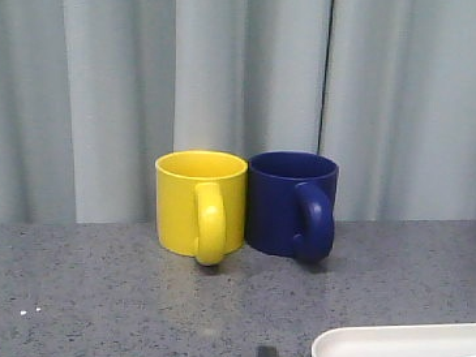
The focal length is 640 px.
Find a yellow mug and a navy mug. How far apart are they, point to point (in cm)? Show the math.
Yellow mug: at (201, 184), depth ≈ 57.6 cm
Navy mug: at (291, 190), depth ≈ 58.4 cm
Offset across the image ≈ 8.2 cm
Depth offset = 58.4 − 57.6 = 0.8 cm
Straight-line distance = √(offset across the image² + depth offset²) = √(8.2² + 0.8²) = 8.2 cm
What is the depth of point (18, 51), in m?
0.626
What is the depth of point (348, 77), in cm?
63.2
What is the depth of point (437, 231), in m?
0.693
